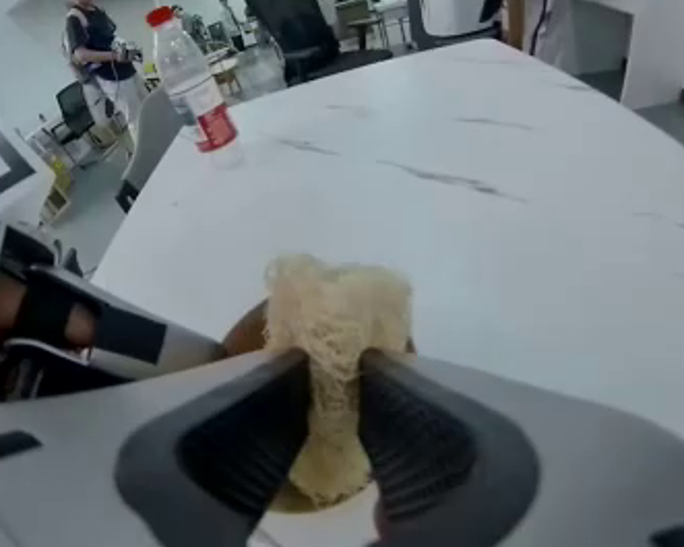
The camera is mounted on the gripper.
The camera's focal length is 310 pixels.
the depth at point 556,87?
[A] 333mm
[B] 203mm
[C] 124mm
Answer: A
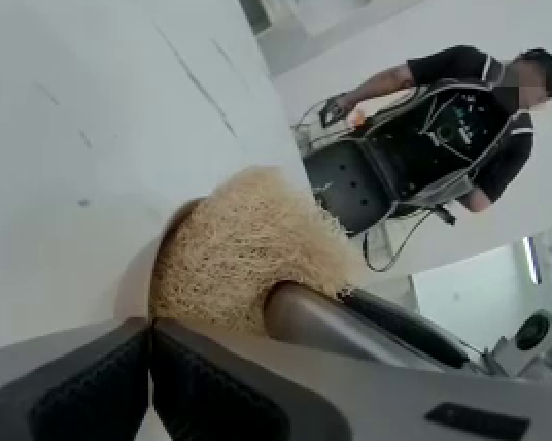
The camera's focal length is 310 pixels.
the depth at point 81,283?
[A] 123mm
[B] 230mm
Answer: A
